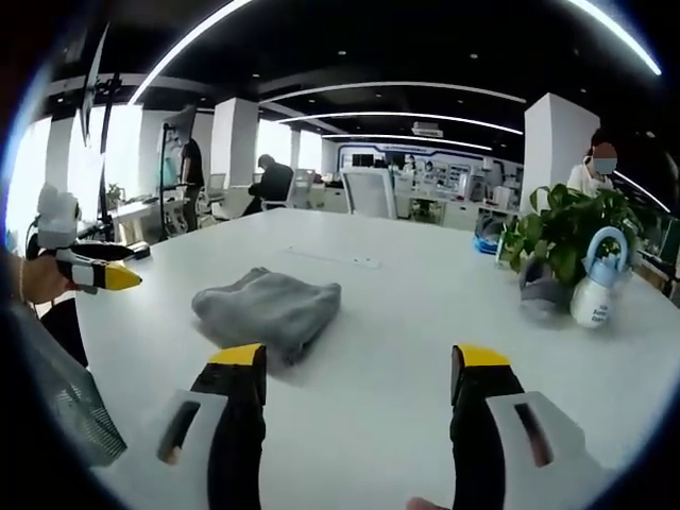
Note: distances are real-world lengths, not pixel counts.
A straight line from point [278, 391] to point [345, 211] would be 2.75m long.
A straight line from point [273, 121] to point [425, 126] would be 4.03m long.
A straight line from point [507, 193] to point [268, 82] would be 4.48m long.
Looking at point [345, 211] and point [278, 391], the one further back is point [345, 211].
